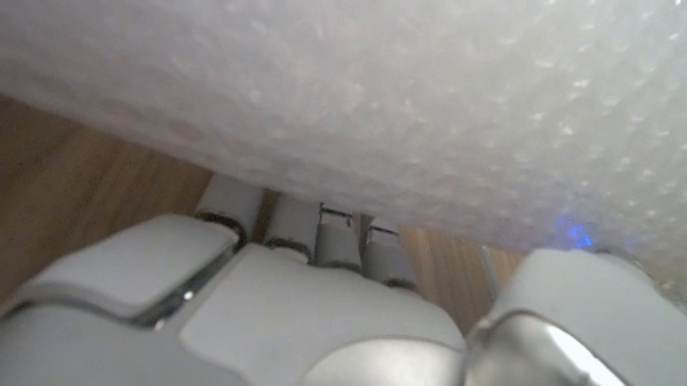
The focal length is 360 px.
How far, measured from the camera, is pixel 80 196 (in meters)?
0.120

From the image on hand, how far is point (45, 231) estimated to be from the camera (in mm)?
110

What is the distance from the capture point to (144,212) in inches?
5.12

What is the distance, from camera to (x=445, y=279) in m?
0.232

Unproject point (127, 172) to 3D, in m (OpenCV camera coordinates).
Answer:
(-0.076, -0.007, 0.134)

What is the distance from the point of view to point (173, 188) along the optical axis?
142 mm

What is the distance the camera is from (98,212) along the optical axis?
0.121 metres

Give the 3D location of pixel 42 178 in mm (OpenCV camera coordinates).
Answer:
(-90, -4, 116)

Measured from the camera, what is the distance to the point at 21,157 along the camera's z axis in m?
0.116

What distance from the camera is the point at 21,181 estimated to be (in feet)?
0.370

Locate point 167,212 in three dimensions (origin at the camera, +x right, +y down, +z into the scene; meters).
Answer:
(-0.063, 0.006, 0.136)

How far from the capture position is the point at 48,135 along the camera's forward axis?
12.4 cm
